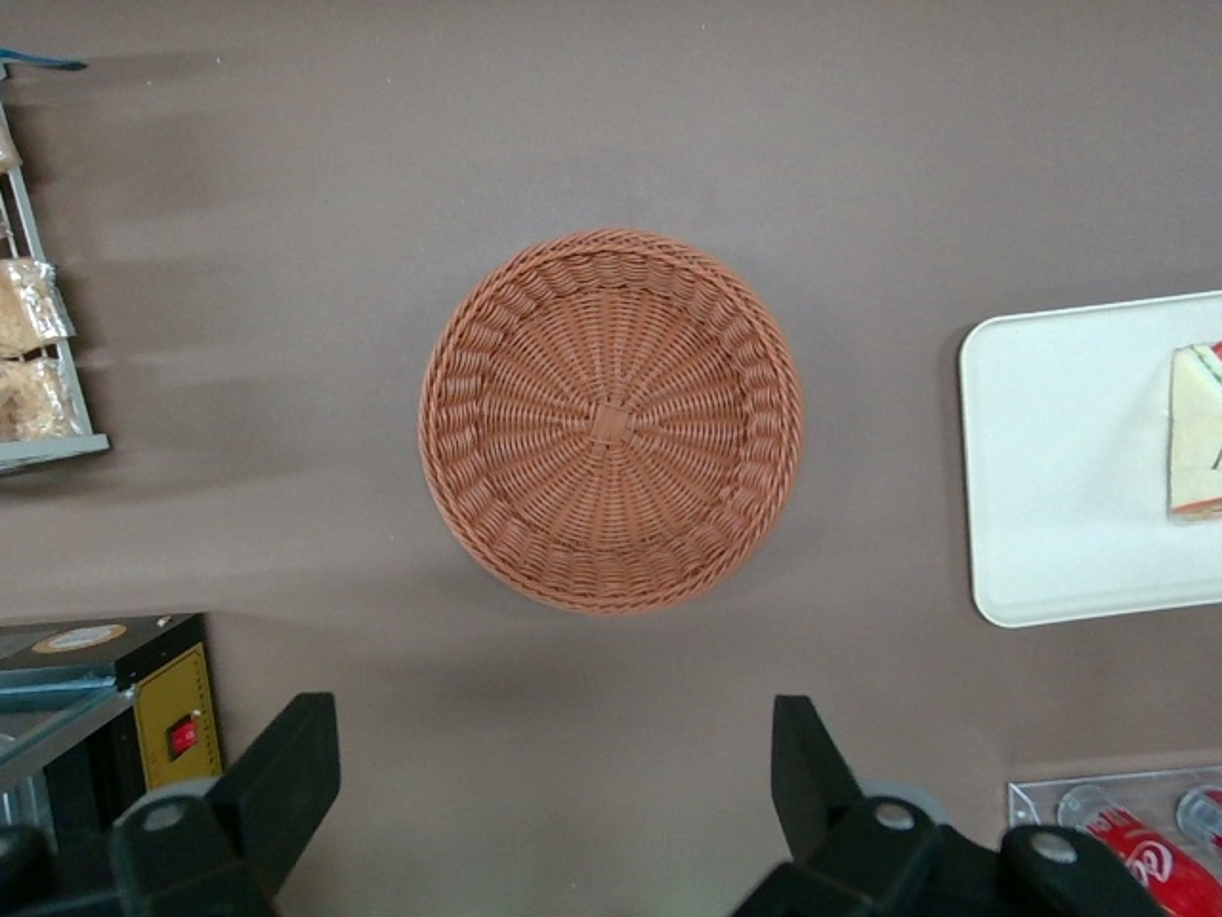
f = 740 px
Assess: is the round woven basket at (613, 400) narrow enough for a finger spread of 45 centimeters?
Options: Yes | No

Yes

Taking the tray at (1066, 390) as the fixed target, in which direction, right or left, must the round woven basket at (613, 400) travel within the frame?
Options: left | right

right

